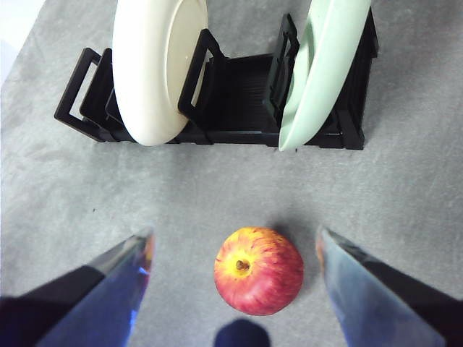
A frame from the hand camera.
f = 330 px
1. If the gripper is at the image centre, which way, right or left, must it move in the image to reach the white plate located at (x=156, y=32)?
left
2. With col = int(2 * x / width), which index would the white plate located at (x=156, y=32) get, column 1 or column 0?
column 0
